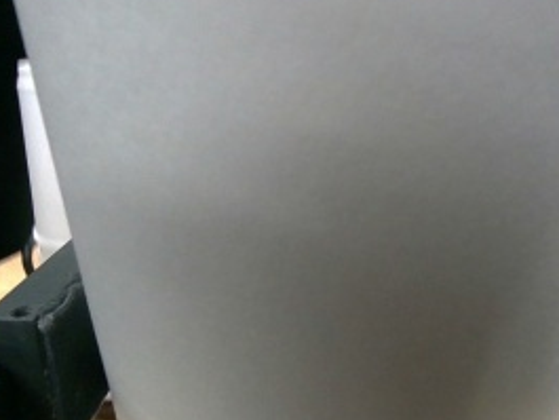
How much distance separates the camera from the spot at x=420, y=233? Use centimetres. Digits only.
4.5
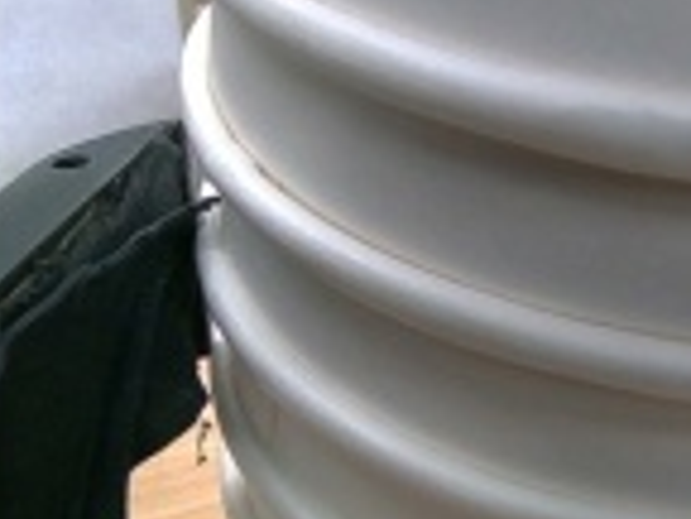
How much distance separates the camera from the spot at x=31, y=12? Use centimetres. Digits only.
243.7
